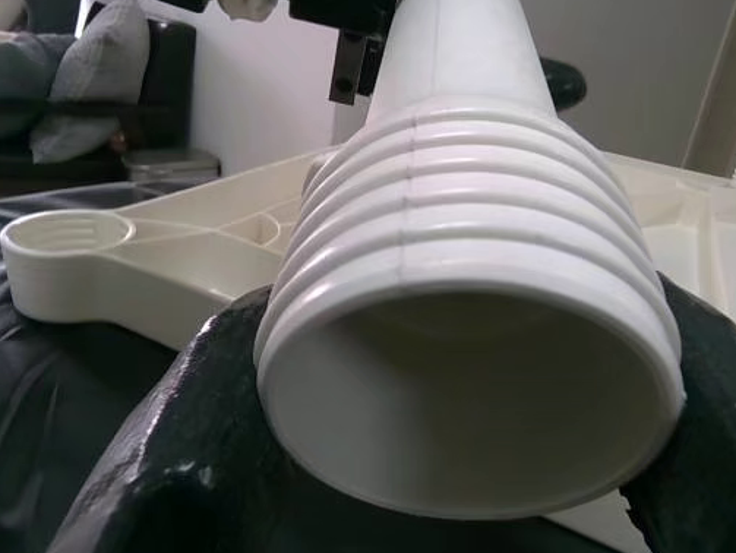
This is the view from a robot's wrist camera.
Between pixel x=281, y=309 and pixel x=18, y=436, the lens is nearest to pixel x=281, y=309.
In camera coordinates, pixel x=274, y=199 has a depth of 0.356 m.
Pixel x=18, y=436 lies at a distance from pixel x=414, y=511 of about 0.178 m.
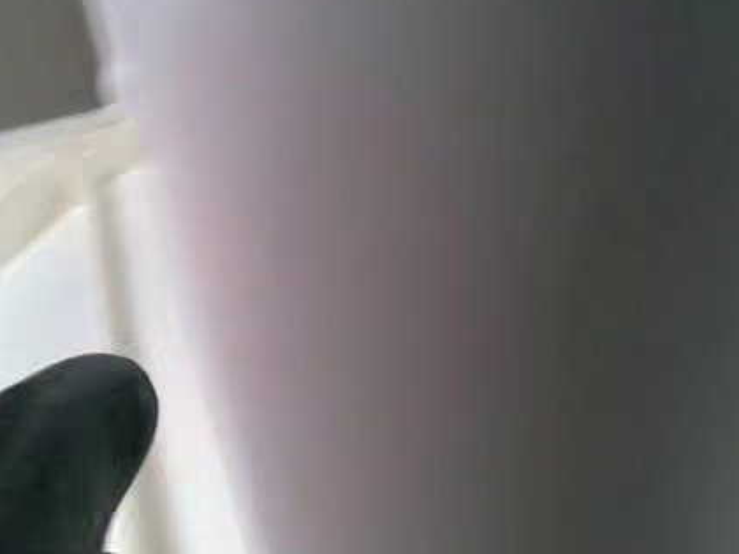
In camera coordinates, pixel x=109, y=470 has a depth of 0.077 m.
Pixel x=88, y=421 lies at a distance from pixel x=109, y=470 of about 0.006 m.
